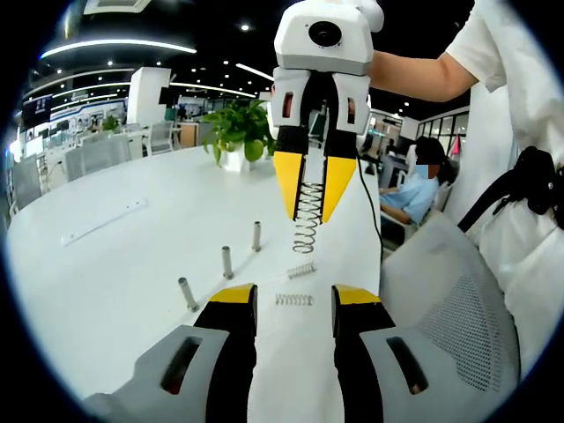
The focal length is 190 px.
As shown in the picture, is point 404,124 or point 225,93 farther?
point 225,93

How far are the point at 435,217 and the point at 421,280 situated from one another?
0.116 m

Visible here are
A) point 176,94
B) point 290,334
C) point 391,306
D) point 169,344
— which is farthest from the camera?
point 176,94

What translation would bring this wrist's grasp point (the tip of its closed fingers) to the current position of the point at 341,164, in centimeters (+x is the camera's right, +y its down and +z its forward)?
(3.1, -8.8, 0.6)

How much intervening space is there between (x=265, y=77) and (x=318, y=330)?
21.889 ft

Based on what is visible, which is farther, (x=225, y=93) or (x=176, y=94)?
(x=225, y=93)

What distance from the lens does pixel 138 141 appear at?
6.362 ft

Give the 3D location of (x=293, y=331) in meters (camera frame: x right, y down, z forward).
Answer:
(0.004, 0.158, 0.200)

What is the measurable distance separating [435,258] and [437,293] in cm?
6.0

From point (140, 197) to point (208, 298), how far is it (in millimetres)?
412

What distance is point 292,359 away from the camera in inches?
6.44

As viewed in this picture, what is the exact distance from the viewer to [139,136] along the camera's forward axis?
1.910m

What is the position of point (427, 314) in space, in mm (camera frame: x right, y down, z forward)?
(190, 148, 174)

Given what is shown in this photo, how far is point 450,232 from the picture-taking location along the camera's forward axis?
8.36 inches

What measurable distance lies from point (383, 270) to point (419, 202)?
2.518ft

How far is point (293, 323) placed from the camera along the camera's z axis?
0.211 metres

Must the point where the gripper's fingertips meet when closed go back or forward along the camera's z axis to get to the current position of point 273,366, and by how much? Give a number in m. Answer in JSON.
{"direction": "forward", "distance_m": 0.037}

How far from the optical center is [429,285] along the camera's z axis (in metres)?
0.204

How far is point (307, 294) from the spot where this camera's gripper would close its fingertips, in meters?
0.164

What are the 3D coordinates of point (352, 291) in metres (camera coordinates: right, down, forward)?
(0.034, 0.047, 0.094)

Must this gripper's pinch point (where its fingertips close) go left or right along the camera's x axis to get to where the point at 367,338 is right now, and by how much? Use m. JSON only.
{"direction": "right", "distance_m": 0.026}

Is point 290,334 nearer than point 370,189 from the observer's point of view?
Yes

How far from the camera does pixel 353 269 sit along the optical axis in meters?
0.325

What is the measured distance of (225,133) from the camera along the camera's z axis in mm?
622

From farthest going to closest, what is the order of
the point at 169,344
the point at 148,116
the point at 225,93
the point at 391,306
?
the point at 225,93 → the point at 148,116 → the point at 391,306 → the point at 169,344

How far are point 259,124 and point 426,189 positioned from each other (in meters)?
0.930

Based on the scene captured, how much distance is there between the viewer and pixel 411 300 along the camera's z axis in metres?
0.219
